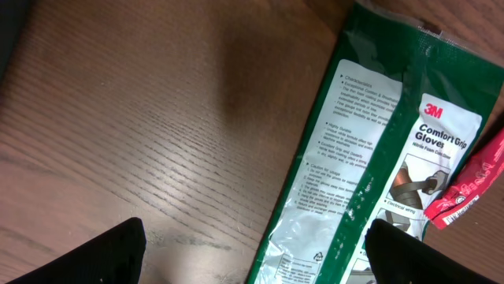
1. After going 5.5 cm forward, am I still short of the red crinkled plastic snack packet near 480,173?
Yes.
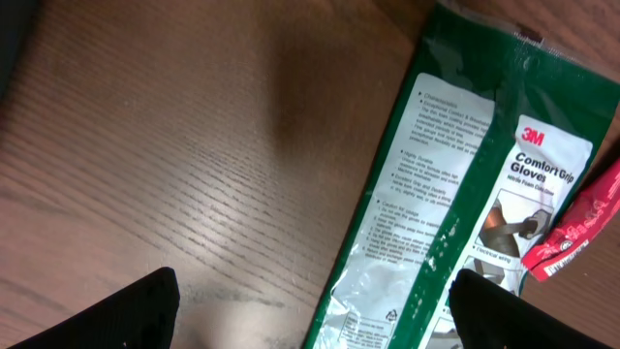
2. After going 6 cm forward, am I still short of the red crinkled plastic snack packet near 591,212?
Yes.
